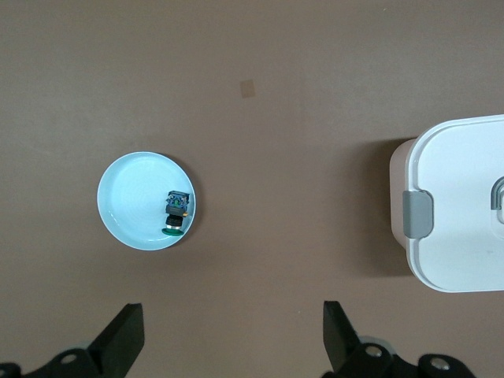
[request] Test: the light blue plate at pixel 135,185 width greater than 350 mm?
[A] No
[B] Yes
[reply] [A] No
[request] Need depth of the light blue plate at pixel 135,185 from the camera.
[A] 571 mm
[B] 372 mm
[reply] [A] 571 mm
